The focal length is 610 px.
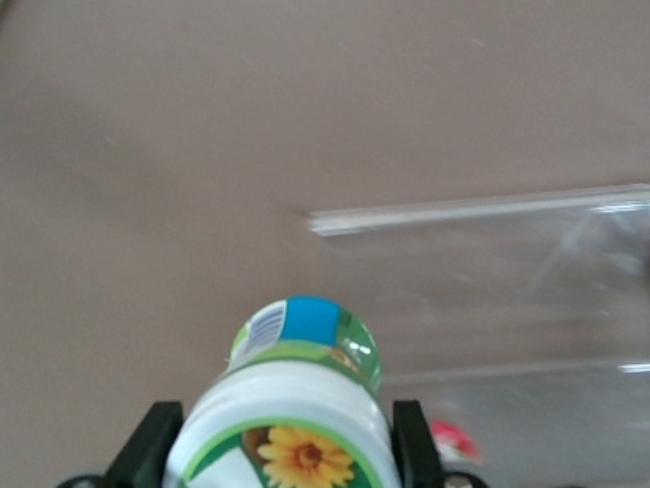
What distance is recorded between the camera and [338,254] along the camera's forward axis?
0.42m

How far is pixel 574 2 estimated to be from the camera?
1.245ft

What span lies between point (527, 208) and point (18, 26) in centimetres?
35.8

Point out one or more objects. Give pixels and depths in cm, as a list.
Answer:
- green gum (284,482): 13.2 cm

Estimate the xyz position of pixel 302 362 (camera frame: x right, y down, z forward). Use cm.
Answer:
(-0.5, 2.8, 14.6)

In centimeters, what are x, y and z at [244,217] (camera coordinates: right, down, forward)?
(-5.4, -1.8, 41.7)

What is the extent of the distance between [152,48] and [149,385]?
0.778ft

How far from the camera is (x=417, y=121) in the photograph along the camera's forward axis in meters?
0.40

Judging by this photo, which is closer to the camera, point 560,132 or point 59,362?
point 560,132

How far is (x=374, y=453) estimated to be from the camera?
131 mm

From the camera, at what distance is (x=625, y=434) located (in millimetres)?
441

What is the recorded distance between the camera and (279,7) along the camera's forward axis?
0.39 m

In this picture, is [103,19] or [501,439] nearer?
[103,19]

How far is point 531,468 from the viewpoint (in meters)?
0.45

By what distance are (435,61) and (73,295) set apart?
29.6 cm

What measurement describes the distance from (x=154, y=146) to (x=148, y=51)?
6.2 centimetres

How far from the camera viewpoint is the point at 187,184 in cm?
41.3
